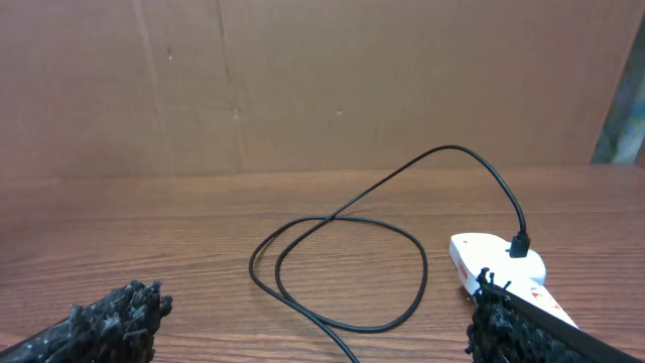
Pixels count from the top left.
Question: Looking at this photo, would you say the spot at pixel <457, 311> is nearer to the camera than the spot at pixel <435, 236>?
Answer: Yes.

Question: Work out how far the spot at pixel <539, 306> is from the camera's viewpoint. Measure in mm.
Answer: 255 millimetres.

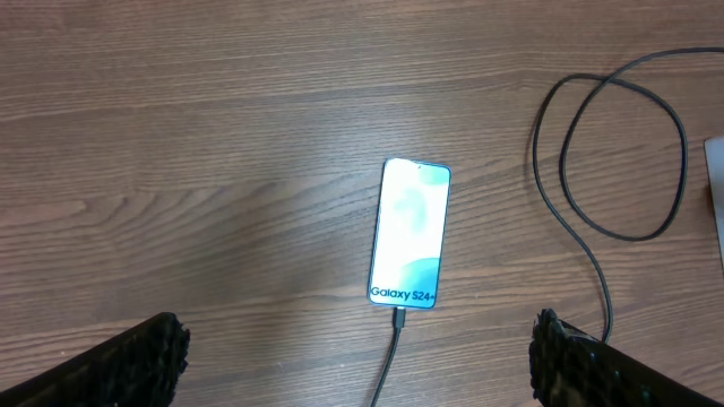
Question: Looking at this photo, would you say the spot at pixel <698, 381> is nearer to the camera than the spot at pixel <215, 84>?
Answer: No.

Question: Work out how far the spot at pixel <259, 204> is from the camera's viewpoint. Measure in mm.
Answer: 386 millimetres.

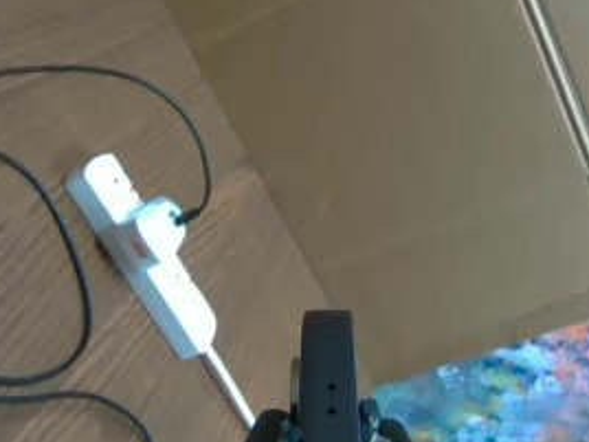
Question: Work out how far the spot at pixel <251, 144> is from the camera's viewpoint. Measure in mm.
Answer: 1023 millimetres.

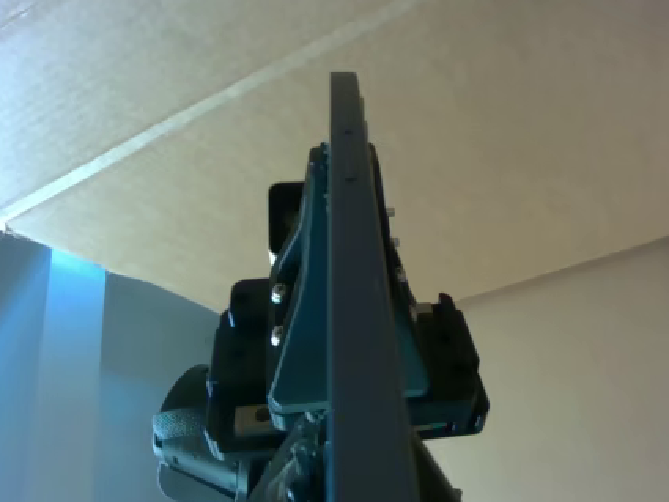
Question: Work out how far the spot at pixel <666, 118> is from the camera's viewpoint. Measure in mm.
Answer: 563 millimetres.

